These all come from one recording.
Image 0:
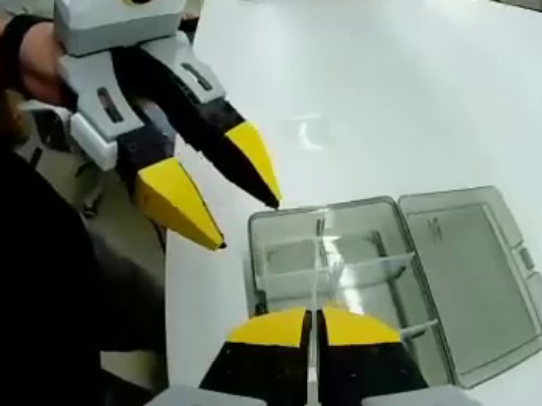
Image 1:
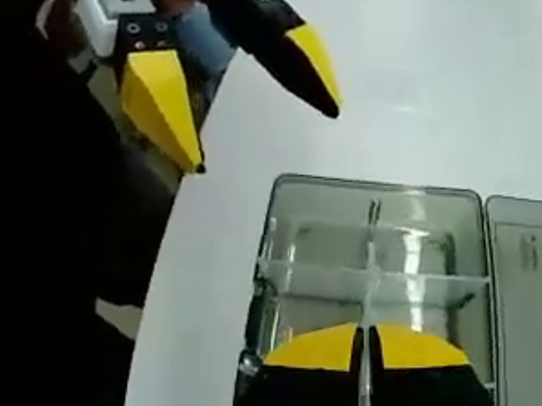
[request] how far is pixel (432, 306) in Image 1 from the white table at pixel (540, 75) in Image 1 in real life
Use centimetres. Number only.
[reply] 26.9
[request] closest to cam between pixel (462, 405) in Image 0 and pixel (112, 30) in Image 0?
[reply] pixel (462, 405) in Image 0
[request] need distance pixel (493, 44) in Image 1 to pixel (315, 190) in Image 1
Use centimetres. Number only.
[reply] 27.8
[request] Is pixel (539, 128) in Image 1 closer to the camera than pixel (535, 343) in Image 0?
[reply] No
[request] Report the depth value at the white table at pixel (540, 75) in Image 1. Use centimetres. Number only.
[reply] 29.8
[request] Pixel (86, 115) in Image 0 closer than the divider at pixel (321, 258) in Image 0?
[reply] Yes
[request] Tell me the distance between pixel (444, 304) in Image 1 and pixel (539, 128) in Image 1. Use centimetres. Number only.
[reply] 18.6
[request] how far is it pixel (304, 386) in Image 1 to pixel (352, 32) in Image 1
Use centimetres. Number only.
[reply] 35.5
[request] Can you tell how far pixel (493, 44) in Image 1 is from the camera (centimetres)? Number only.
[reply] 32.7
